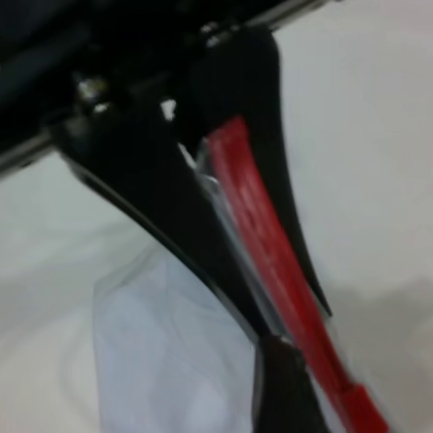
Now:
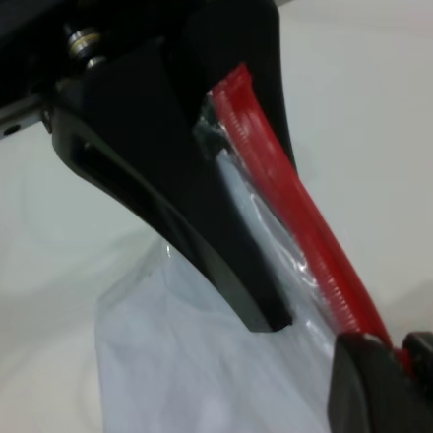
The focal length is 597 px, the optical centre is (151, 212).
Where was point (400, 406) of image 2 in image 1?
on the gripper
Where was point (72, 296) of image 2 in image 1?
[69, 281]
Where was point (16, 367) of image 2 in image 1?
[14, 350]
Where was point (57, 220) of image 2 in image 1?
[52, 205]
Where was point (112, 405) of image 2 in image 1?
[110, 389]
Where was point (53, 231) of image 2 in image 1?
[49, 216]
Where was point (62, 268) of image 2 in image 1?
[58, 253]
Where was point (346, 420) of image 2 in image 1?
on the gripper
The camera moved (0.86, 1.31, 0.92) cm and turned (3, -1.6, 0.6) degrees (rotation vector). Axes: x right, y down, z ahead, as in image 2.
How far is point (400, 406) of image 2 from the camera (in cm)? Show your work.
In image 1: it moves with the camera, so can't triangulate
Depth: about 9.6 cm
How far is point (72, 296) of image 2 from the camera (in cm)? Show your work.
In image 1: (69, 281)
Lens distortion: small
With the camera's turn undone = (69, 281) rotated by (-3, 1.6, -0.6) degrees = (86, 313)
Disparity in y = 313 - 296 = 17 px
Pixels from centre = 313 - 212 = 101 px
Depth = (focal length * move down - pixels from centre * move ahead) / disparity = (597 * 1.31 - 101 * 0.92) / 17 = (782.07 - 92.92) / 17 = 689.15 / 17 = 40.5 cm
